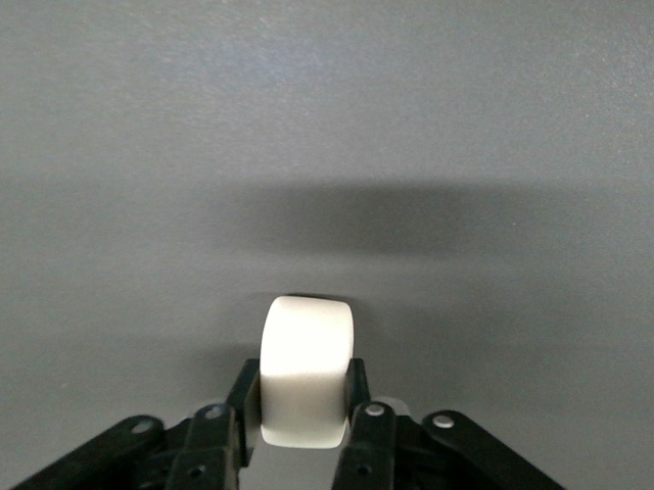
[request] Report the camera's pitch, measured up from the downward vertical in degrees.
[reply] 15
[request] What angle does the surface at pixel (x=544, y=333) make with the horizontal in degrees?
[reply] 0
